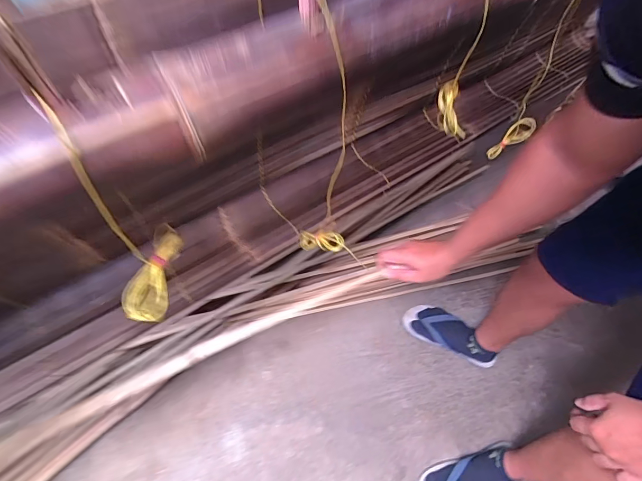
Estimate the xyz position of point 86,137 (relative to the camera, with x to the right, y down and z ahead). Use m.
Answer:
(-0.146, -0.065, 0.231)

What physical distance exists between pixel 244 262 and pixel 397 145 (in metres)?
0.383

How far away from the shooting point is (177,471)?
0.898 metres

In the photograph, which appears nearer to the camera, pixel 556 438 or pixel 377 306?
pixel 556 438

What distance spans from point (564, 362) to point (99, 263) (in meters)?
1.223

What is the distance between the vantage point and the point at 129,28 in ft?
0.920

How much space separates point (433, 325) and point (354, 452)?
40.1 centimetres

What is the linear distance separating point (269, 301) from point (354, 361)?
299 mm

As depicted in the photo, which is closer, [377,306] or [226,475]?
[226,475]

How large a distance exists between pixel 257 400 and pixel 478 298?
73.2cm

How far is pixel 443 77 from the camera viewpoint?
68.0 centimetres

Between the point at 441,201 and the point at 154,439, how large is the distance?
1135 mm

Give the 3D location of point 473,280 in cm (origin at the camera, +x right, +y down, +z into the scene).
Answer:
(49.0, 13.0, 118.7)

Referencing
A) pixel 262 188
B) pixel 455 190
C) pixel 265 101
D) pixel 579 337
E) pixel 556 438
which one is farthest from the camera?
pixel 455 190

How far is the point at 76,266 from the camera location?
1.594 ft

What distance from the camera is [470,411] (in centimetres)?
101.7

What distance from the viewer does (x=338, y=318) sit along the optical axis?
1103mm

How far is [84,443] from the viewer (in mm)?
867

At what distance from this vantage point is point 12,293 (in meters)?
0.464

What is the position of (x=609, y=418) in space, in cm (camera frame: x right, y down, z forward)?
(40.2, 24.8, 51.5)

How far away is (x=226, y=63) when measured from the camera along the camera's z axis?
268 mm

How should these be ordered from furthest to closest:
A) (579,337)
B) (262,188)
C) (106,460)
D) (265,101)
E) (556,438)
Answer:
(579,337), (106,460), (556,438), (262,188), (265,101)

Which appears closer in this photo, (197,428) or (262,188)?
(262,188)
